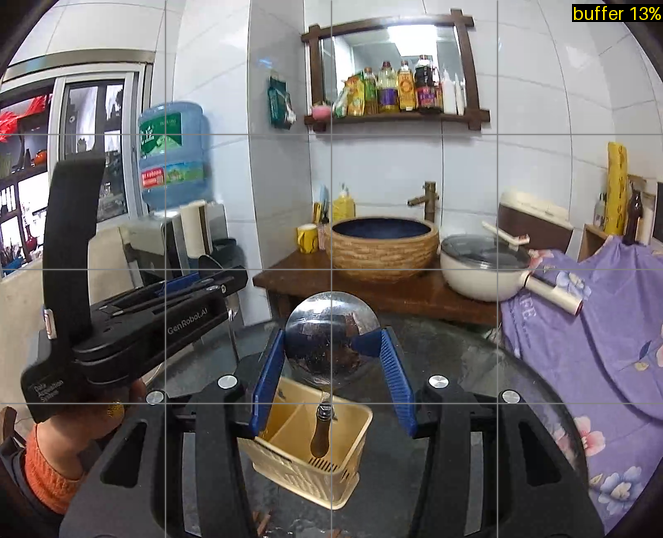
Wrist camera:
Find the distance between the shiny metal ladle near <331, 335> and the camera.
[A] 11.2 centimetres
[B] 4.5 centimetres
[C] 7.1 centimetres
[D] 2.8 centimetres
A

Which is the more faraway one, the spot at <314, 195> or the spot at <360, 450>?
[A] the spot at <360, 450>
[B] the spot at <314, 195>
B

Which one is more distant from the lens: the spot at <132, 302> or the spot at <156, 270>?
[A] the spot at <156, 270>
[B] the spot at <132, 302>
A

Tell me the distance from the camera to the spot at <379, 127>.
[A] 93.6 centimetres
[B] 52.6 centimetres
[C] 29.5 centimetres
A

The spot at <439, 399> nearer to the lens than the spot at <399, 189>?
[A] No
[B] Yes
B

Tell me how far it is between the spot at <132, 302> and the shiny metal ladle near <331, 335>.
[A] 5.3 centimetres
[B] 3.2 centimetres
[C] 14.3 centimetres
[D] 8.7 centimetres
C

